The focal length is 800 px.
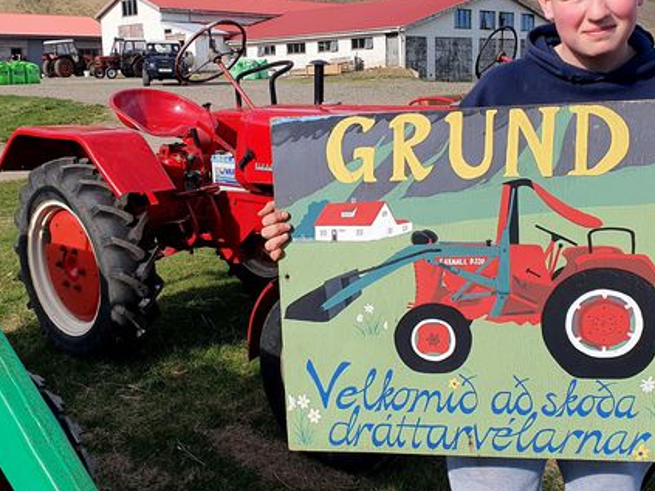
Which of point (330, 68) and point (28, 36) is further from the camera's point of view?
point (28, 36)

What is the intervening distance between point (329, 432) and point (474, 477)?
1.01ft

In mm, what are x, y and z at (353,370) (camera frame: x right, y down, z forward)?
(54, 256, 1642)

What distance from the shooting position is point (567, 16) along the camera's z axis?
4.95ft

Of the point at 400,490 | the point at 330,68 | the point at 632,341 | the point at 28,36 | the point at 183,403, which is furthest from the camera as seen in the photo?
the point at 28,36

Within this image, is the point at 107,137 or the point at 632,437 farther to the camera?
the point at 107,137

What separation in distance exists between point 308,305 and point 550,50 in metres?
0.72

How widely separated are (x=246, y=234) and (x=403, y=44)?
3153 cm

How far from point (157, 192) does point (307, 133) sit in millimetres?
2131

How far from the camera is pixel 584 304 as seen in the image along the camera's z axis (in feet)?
4.97

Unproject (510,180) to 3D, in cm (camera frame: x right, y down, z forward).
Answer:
(35, -12, 153)

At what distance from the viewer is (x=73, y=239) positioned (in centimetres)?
389

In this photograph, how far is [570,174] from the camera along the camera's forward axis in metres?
1.50

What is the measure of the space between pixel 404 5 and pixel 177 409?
1442 inches

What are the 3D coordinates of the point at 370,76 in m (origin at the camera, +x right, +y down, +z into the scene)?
(1.64, -6.39, 30.03)

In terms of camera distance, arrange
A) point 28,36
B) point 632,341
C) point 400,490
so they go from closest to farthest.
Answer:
point 632,341 < point 400,490 < point 28,36

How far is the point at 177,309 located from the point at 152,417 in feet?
4.44

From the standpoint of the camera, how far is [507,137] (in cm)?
153

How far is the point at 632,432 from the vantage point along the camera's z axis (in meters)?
1.53

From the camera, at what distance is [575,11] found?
1.49 m

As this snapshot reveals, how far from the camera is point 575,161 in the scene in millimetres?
1497

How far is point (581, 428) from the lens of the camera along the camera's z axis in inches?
60.7
